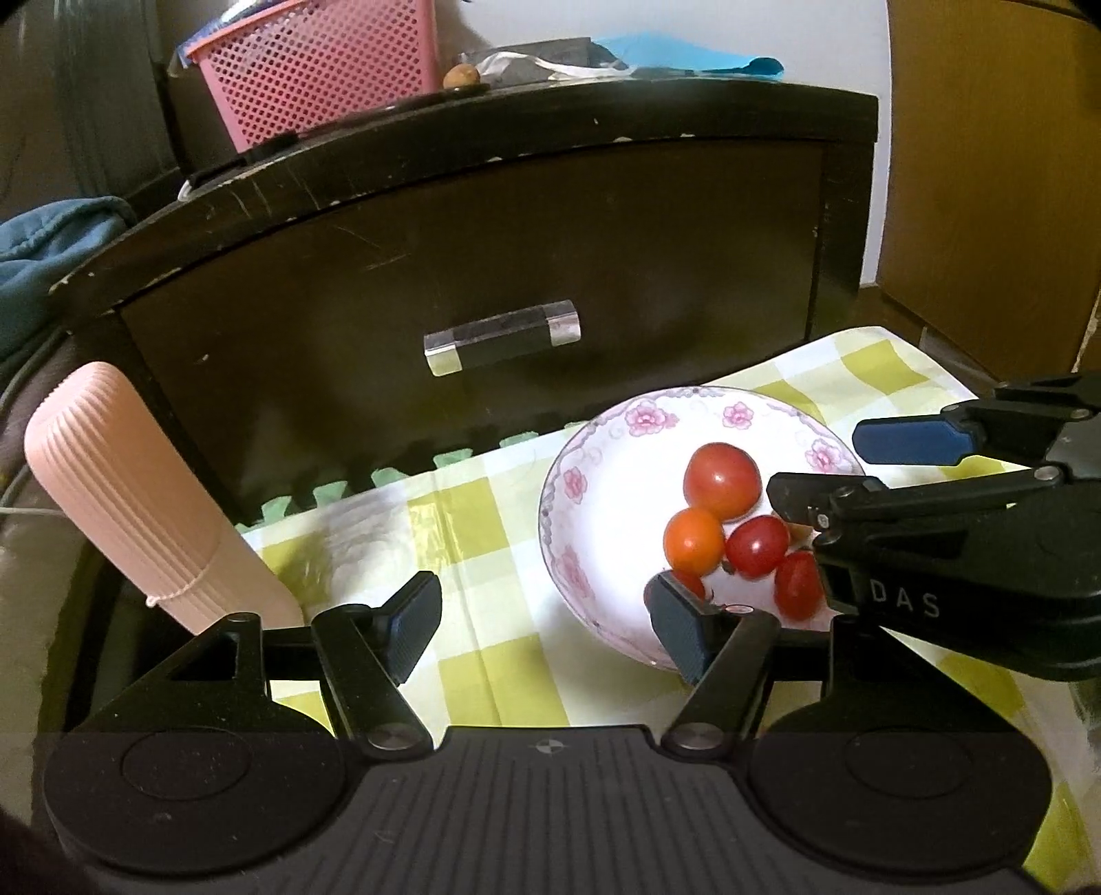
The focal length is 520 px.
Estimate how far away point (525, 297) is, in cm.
28.8
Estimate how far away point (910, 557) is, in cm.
9.3
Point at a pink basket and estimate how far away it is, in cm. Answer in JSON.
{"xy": [323, 67], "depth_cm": 32.4}
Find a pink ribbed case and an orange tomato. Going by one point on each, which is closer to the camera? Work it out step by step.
Pink ribbed case: at (137, 503), depth ≈ 15.3 cm
Orange tomato: at (695, 540), depth ≈ 24.2 cm
Depths: 15.3 < 24.2
Closer to the camera: pink ribbed case
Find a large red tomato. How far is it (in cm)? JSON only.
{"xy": [720, 480], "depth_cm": 25.3}
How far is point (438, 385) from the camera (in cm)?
31.5
